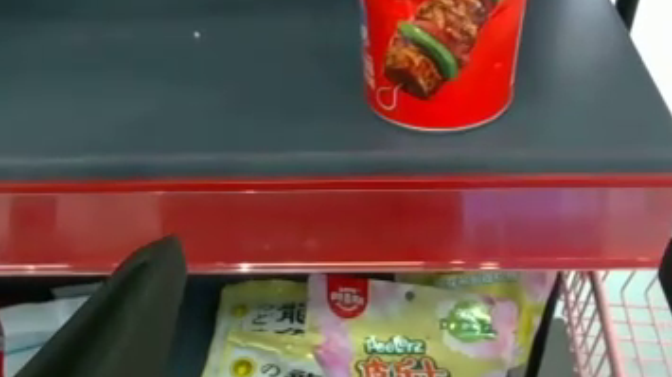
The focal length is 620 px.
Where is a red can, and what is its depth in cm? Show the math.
Pixel: (443, 31)
Edge pixels: (366, 34), (519, 34)
Apparent size = 519 - 366 = 153 px
Real size ≈ 5.9 cm
Distance = focal length · real size / apparent size = 620 · 5.9 / 153 = 23.9 cm
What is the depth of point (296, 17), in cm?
33.7
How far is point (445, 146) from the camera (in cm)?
25.0
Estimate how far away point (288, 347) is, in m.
0.671
